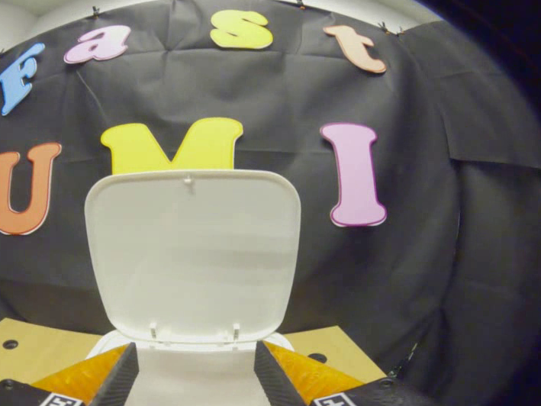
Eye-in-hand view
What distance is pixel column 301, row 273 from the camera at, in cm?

About 60.0cm.

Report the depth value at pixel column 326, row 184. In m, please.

Somewhere near 0.602m.

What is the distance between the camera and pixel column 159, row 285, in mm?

Looks like 194mm.

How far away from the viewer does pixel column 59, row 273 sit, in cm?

The depth is 43.2cm.

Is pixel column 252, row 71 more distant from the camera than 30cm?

yes

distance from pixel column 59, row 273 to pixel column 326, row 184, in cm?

About 74.5cm apart.

